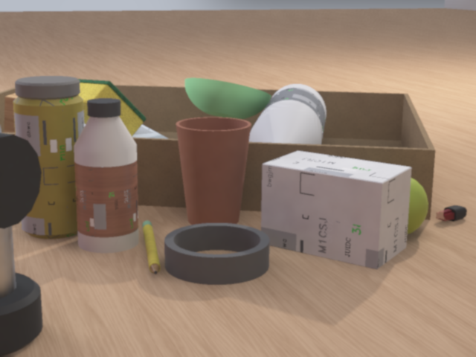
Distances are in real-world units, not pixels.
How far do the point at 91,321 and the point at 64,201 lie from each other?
0.633ft

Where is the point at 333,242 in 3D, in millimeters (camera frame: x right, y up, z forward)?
(85, -57, 696)

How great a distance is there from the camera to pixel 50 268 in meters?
0.68

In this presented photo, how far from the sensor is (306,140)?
3.003 ft

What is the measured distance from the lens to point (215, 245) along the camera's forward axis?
72.1 centimetres

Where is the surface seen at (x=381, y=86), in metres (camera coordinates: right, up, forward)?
(0.331, 0.211, 1.796)

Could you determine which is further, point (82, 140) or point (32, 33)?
point (32, 33)

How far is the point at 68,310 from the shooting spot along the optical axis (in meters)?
0.59

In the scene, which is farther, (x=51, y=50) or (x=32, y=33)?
(x=32, y=33)

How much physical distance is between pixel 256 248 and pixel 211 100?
0.41 metres

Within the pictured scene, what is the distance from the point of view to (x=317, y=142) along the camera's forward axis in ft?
3.06

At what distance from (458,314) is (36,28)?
126.81 inches

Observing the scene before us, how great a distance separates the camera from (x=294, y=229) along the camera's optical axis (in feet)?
2.35

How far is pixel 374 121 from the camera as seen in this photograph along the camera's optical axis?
1.19 meters

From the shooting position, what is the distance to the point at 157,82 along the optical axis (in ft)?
5.97

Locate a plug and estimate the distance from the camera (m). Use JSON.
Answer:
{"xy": [452, 213], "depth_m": 0.808}

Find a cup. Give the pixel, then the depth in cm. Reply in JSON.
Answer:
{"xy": [213, 167], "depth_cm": 76.1}

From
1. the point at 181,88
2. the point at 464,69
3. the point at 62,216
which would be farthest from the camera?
the point at 464,69

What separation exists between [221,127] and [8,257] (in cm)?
34.0
